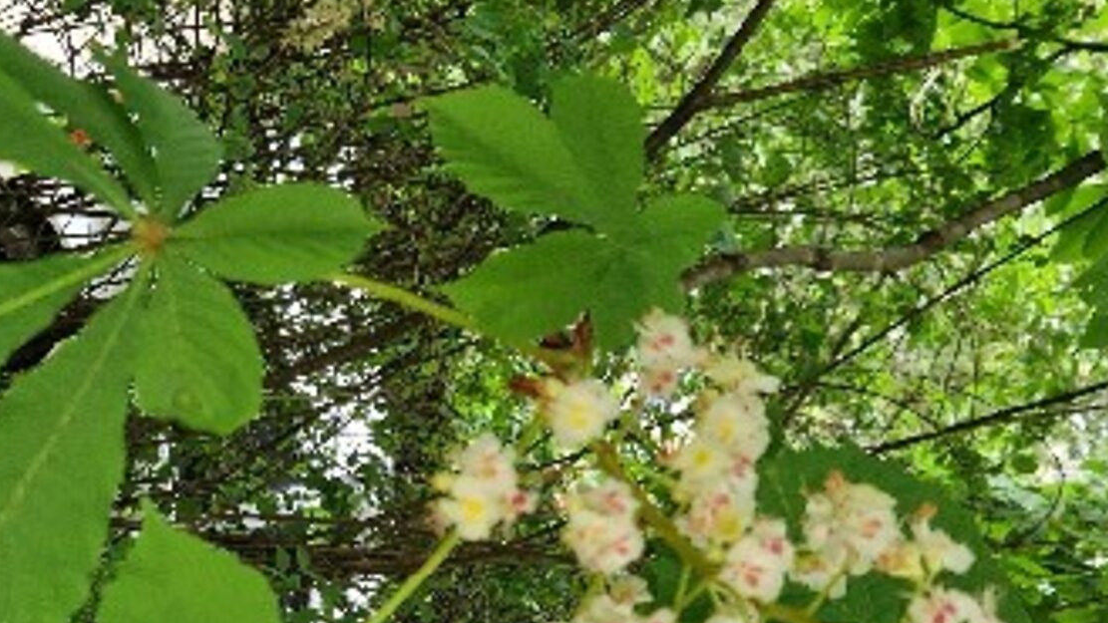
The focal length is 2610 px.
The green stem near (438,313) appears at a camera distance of 67.7 centimeters.
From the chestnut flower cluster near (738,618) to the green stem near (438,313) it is 11.0 centimeters.
